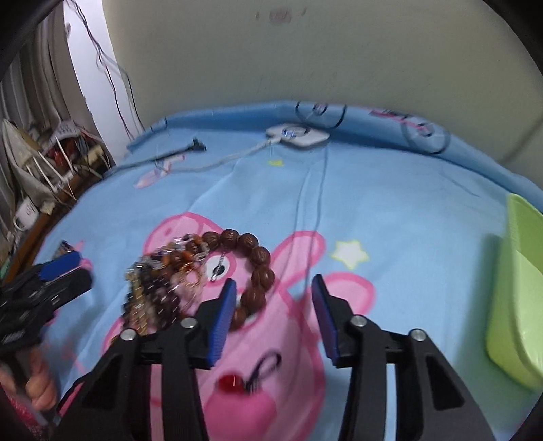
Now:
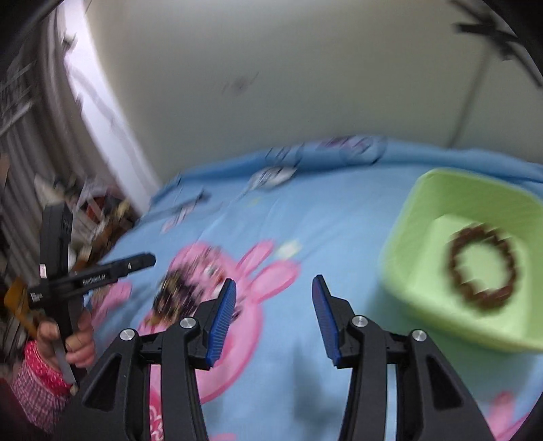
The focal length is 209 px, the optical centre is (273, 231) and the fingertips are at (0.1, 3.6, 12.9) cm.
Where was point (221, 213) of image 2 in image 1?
[226, 173]
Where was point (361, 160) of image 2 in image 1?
[424, 144]
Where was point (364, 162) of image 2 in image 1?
[425, 149]
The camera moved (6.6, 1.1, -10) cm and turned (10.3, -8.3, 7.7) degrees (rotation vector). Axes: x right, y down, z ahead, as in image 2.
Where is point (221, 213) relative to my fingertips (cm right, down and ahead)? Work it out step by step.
In image 1: (226, 173)
Lens distortion: small
Without the rotation = (226, 173) rotated by (-10.3, 8.3, -7.7) degrees = (253, 217)
Parallax in x = 253 - 221 = 32 px
Pixels from centre = 253 - 273 = -20 px
Depth = (focal length * move right - pixels from centre * move ahead) / parallax = (209 * 6.6 - (-20) * (-10)) / 32 = (1379.4 - 200) / 32 = 1179.4 / 32 = 36.9 cm
Right of the camera: about -9.3 cm
Down from the camera: about -3.3 cm
From the fingertips = (right, down, depth) - fingertips = (-9.3, -3.3, 36.9) - (0.1, 3.6, 12.9) = (-9.4, -6.9, 24.0) cm
If I closed now, would that point be between the fingertips? no
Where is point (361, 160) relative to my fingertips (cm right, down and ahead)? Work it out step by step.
In image 1: (424, 144)
Lens distortion: too large to triangulate
Depth: about 29.8 cm
Right of the camera: about 14.1 cm
Down from the camera: about -11.5 cm
From the fingertips = (right, down, depth) - fingertips = (14.1, -11.5, 29.8) - (0.1, 3.6, 12.9) = (14.0, -15.1, 16.9) cm
If I closed now, would that point be between the fingertips? no
